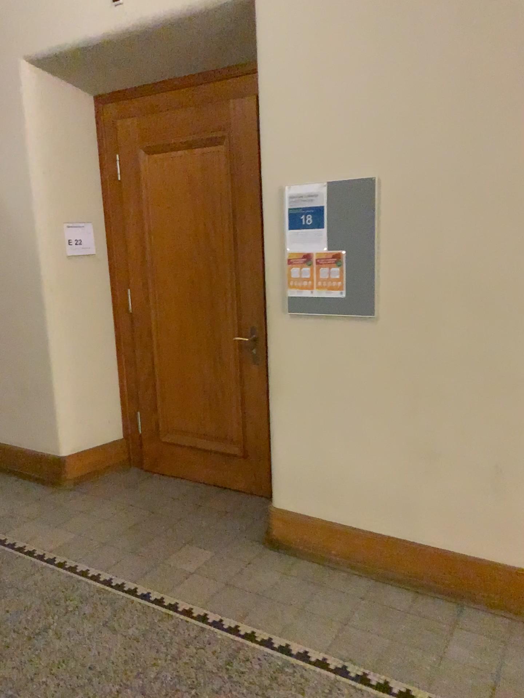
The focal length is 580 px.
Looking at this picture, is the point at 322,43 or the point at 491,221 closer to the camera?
the point at 491,221

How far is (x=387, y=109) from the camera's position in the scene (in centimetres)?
236

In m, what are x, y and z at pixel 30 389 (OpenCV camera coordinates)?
(-1.57, 0.33, 3.94)

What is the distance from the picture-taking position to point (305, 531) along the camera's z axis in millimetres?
2898

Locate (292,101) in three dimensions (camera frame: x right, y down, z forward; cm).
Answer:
(14, -106, 256)

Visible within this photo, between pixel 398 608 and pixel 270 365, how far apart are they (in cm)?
122

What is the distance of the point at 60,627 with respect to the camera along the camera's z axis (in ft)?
7.97

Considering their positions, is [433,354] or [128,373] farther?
[128,373]

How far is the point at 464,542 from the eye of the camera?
8.22 ft

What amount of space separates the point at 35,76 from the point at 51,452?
2.37 metres

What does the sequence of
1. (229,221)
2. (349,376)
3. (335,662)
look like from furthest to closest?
(229,221), (349,376), (335,662)

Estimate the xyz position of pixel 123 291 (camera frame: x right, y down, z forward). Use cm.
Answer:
(-94, -34, 393)

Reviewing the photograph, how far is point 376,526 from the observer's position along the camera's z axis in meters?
2.71

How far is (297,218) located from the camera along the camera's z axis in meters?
2.63

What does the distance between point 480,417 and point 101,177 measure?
285 centimetres

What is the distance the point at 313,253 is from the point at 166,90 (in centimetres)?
162

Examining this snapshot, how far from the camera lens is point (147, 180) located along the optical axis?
144 inches

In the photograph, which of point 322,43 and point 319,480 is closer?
point 322,43

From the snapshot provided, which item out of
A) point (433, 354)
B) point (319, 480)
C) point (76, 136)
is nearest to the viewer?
point (433, 354)

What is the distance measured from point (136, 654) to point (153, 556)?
70 centimetres

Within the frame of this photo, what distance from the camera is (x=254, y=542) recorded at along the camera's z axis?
307 centimetres

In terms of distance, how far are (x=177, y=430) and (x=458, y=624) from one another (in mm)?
2134

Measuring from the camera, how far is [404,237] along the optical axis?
7.93 feet
